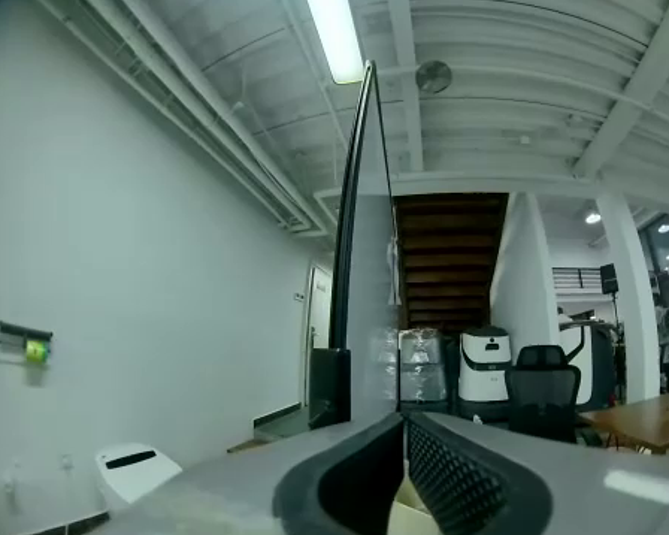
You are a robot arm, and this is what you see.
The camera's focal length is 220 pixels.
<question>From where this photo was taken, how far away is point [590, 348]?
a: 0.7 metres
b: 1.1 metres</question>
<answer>b</answer>
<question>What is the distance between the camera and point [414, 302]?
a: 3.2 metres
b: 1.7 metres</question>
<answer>a</answer>
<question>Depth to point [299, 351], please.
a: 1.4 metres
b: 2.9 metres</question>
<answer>b</answer>
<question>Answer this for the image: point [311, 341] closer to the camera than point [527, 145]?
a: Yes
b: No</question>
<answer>b</answer>
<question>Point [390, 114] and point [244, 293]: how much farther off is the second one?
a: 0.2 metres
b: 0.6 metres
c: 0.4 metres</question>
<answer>b</answer>
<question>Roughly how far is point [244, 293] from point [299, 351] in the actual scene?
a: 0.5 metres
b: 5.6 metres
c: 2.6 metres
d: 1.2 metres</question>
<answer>d</answer>
